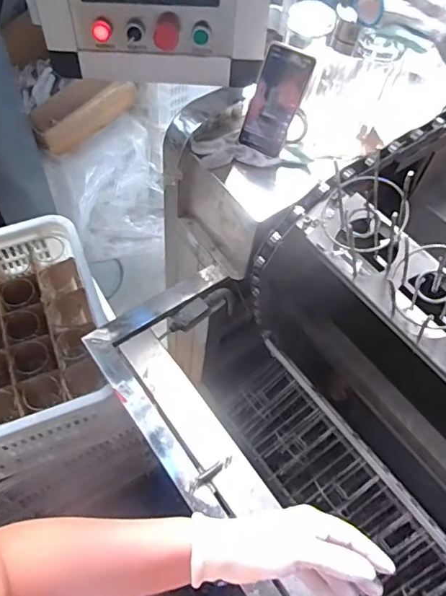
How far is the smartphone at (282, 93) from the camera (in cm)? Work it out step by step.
Edge pixels: (294, 47), (257, 151)
Real span across the view ~ 17.3 cm
Span in pixels = sqrt((294 - 257)**2 + (151 - 47)**2) = 110 px
Focal length ~ 490 px
Distance from the camera = focal length * real span / span in pixels = 490 * 17.3 / 110 = 77.1 cm
